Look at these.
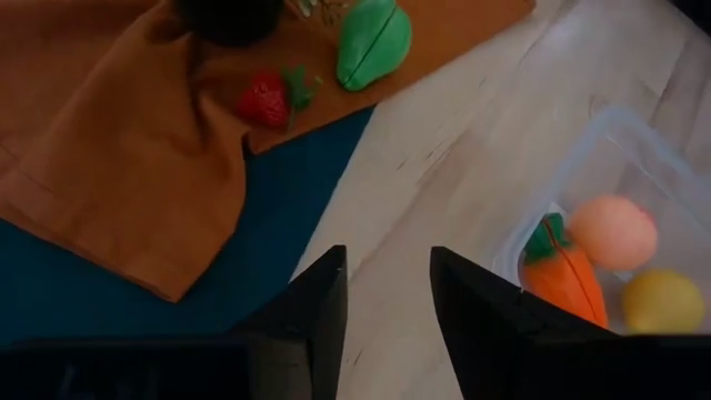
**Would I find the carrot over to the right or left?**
right

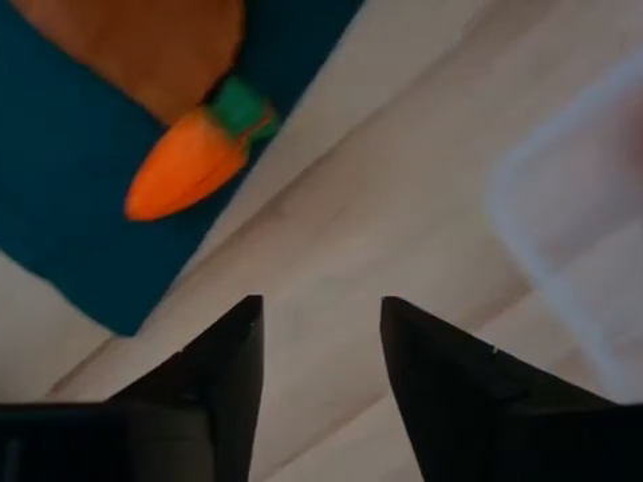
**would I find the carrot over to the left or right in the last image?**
left

